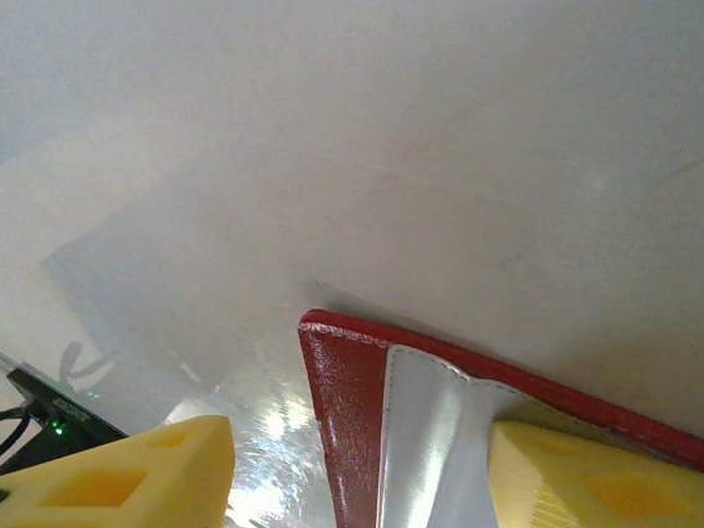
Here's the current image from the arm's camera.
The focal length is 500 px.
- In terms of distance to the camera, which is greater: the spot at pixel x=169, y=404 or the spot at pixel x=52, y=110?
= spot at pixel x=169, y=404
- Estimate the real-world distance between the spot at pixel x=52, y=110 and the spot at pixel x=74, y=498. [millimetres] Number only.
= 89
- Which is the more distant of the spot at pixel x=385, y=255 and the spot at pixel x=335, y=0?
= spot at pixel x=385, y=255
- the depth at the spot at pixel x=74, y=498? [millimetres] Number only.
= 69
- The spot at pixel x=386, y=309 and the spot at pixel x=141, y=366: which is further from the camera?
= spot at pixel x=141, y=366
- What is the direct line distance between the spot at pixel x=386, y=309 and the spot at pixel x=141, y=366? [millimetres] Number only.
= 153
